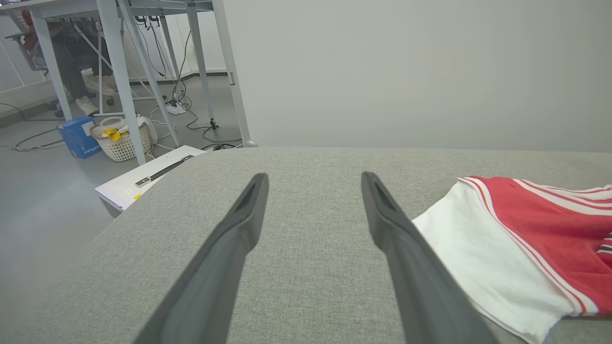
Which is closest to the camera between point <222, 94> and the garment located at <526, 230>?
A) point <222, 94>
B) the garment located at <526, 230>
B

how far between point <222, 94> and the garment located at <526, 230>
A) 211.9 cm
B) 129.4 cm
A

Say which is more distant from the camera: the basket located at <120, 144> or point <475, 119>.
A) point <475, 119>
B) the basket located at <120, 144>
B

Please verify whether the lens is less than 240 cm from the blue box located at <79, 139>.
A) Yes
B) No
A

What distance separates point <159, 142> from the camera?
A) 121.4 cm
B) 67.1 cm
A

